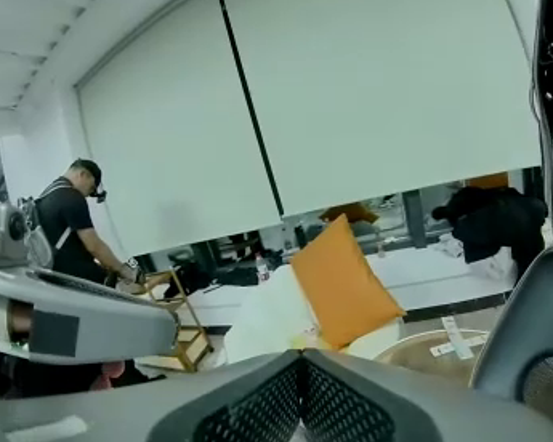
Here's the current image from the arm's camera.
How far apart, point to point, are pixel (262, 143) and pixel (217, 316)?
a) 5.77 meters
b) 2.76 meters
c) 12.09 meters
d) 1.32 meters
Answer:
d) 1.32 meters
How far apart, point to point, are pixel (202, 349) and pixel (484, 116)?
a) 2.35 meters
b) 0.53 meters
c) 0.87 meters
d) 1.43 meters
Answer:
a) 2.35 meters
How far apart, point to point, are pixel (169, 92) and pixel (324, 109)?
a) 0.11 meters
b) 1.15 meters
c) 0.53 meters
d) 0.25 meters
Answer:
b) 1.15 meters
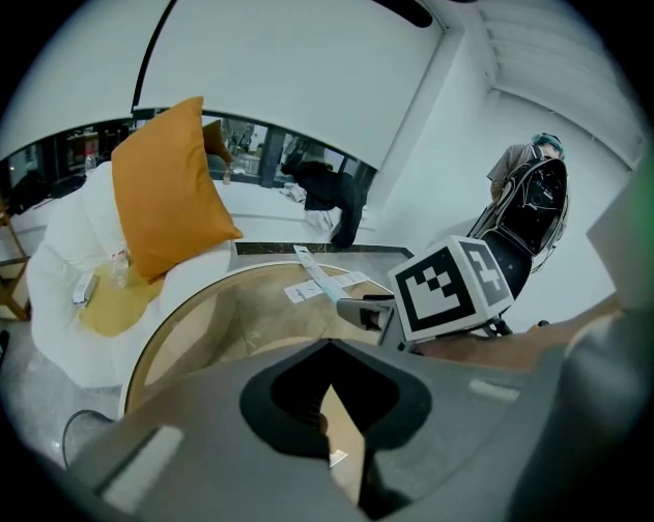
How far apart, point to point, are pixel (379, 181) and pixel (280, 250)?
a) 1.04 meters
b) 0.49 meters
Answer:
a) 1.04 meters
How far apart, point to point, are pixel (280, 179) and pixel (280, 267)?
a) 0.55 meters
b) 1.00 meters
c) 0.31 meters
Answer:
b) 1.00 meters
How far apart, point to point, are pixel (330, 258) and pixel (401, 157)?
a) 1.04 meters
b) 0.60 meters
Answer:
a) 1.04 meters
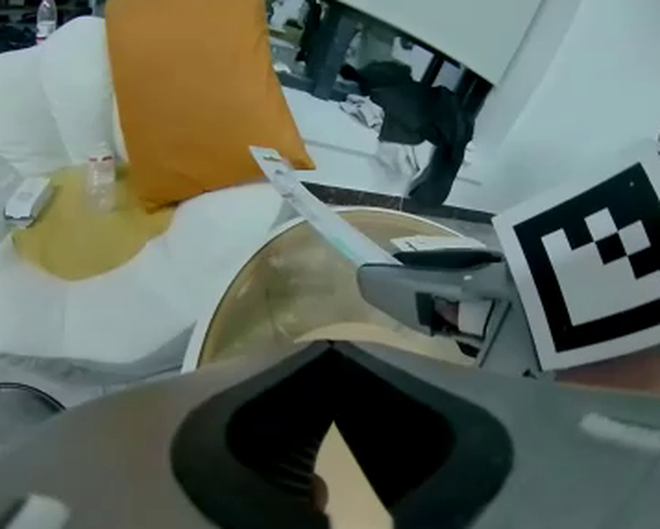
How far apart, point to point, are pixel (228, 174) and pixel (117, 357)?
a) 0.40 meters
b) 0.08 meters
c) 0.18 meters
Answer:
a) 0.40 meters
How far apart, point to point, are pixel (466, 123) and pixel (583, 137)?
a) 1.99 meters
b) 4.00 meters
c) 0.49 meters
d) 0.99 meters
Answer:
d) 0.99 meters
How far apart, point to point, are pixel (448, 224) and pixel (342, 23)?
a) 2.58 meters
b) 1.19 meters
Answer:
b) 1.19 meters
